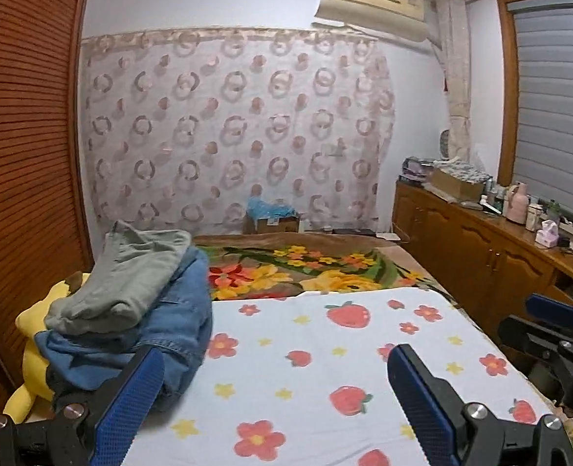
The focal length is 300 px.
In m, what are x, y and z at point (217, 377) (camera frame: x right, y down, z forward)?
(-0.084, 0.174, 0.331)

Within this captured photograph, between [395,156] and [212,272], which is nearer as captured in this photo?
[212,272]

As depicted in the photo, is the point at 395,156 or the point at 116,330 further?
the point at 395,156

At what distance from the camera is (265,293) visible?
100.9 cm

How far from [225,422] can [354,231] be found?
1961 mm

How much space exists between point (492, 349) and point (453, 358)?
3.59 inches

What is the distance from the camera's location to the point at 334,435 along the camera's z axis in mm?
261

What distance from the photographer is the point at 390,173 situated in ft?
7.188

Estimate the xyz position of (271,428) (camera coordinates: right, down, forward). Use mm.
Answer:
(-15, 203, 269)

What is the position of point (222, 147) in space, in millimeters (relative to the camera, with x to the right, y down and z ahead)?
(-421, -579, 1936)

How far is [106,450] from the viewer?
55mm

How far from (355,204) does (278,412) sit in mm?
2004

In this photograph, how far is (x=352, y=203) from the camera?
2.178m

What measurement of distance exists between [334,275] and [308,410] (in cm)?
90.5

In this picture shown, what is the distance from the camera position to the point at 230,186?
2028 mm

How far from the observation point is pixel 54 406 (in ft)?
0.721

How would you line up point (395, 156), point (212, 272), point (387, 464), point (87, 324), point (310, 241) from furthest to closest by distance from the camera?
1. point (395, 156)
2. point (310, 241)
3. point (212, 272)
4. point (87, 324)
5. point (387, 464)

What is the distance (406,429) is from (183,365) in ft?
0.847

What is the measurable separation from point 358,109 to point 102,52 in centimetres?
184.7

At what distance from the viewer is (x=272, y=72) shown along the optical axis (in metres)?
1.833

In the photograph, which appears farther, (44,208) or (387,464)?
(44,208)

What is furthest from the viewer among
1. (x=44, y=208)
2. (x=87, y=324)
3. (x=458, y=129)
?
(x=458, y=129)

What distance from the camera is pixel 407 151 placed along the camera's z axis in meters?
2.157
